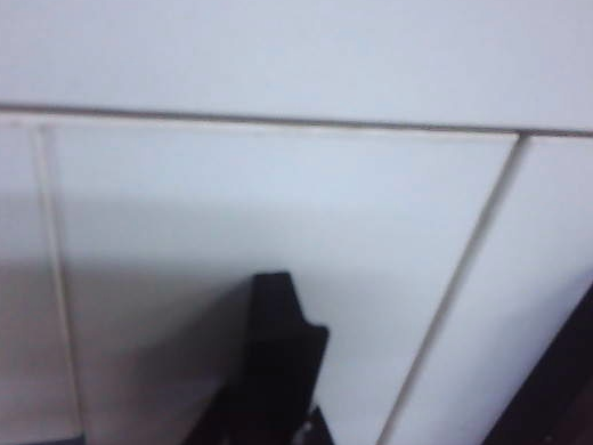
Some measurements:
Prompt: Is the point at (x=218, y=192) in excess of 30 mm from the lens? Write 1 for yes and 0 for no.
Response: 1

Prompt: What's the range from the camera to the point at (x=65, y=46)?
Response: 5.5 cm

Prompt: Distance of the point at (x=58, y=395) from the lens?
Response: 8.6 cm

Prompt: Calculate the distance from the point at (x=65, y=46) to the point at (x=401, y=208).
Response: 5.0 cm

